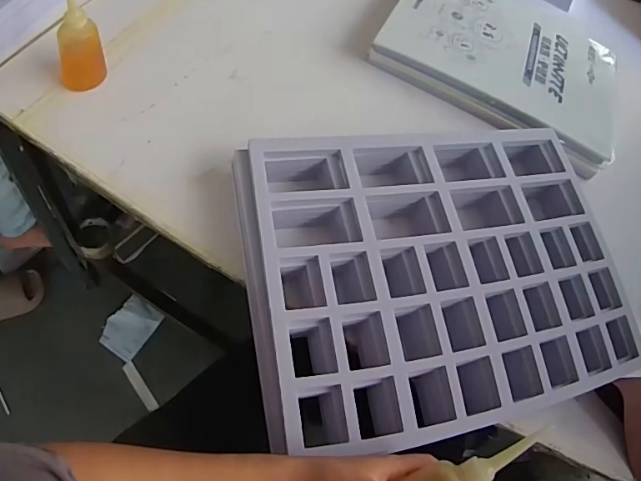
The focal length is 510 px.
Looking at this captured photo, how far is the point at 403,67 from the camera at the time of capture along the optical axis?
2.390ft

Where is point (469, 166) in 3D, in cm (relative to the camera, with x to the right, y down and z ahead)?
(19.8, -9.2, 65.5)

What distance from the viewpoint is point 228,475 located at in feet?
1.156

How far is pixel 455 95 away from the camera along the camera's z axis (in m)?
0.721

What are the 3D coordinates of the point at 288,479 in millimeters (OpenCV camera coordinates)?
(-17, 182, 358)

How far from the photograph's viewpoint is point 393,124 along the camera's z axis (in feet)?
2.265

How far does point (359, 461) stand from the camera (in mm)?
374

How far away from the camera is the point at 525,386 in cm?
48.1

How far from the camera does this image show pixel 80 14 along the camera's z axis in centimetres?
54.2

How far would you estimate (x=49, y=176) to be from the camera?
2.812 feet

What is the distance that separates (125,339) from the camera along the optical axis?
1.180 meters

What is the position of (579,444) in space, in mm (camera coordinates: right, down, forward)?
(310, 249, 517)
